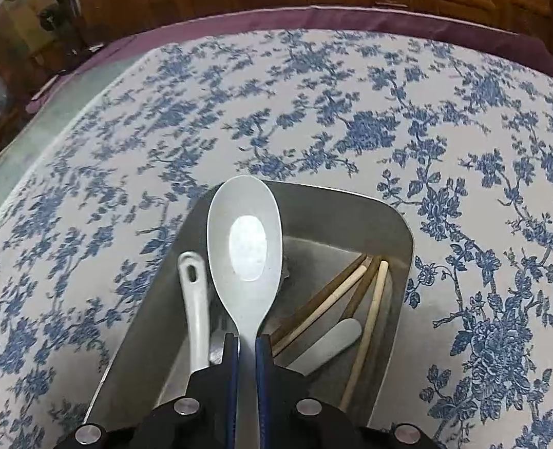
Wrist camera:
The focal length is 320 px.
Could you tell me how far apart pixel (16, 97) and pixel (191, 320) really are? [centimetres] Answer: 175.5 centimetres
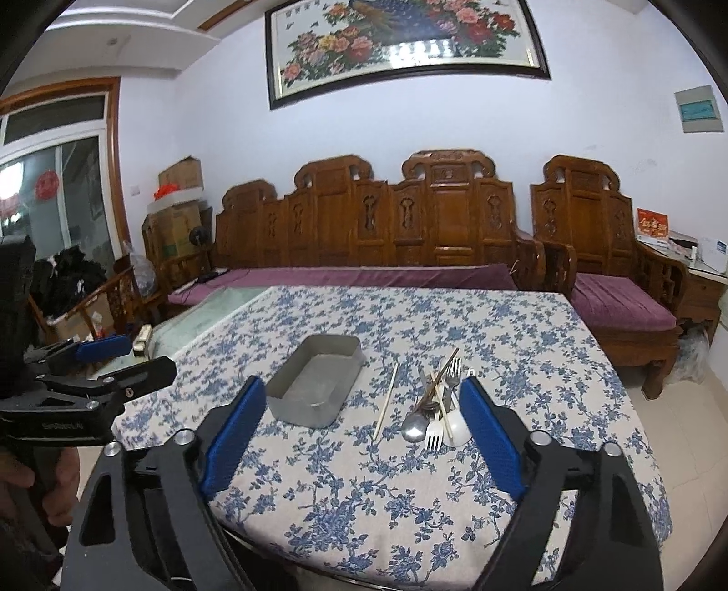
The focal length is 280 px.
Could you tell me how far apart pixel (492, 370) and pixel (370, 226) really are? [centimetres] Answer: 125.1 centimetres
